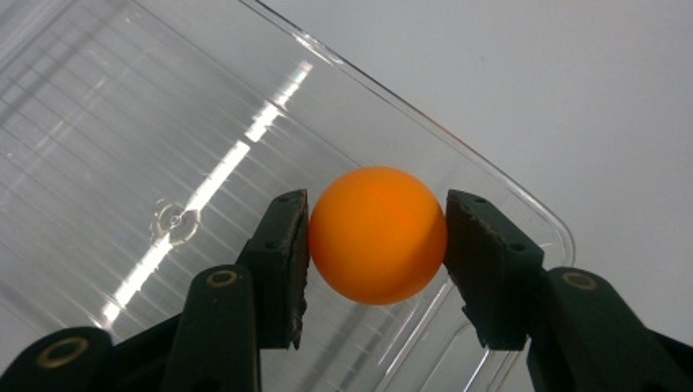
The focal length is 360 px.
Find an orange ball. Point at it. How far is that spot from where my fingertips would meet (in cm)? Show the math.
Where the fingertips would meet: at (378, 216), depth ~ 11.2 cm
Orange ball: at (376, 229), depth ~ 7.8 cm
Forward = object depth - fingertip depth = 7.8 - 11.2 = -3.4 cm
Right of the fingertips ~ -0.4 cm
Down from the fingertips ~ 0.1 cm
Total distance = sqrt(forward**2 + right**2 + down**2) = sqrt((-3.4)**2 + (-0.4)**2 + 0.1**2) = 3.4 cm
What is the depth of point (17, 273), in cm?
16.2
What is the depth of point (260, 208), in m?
0.173
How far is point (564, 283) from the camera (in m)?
0.065
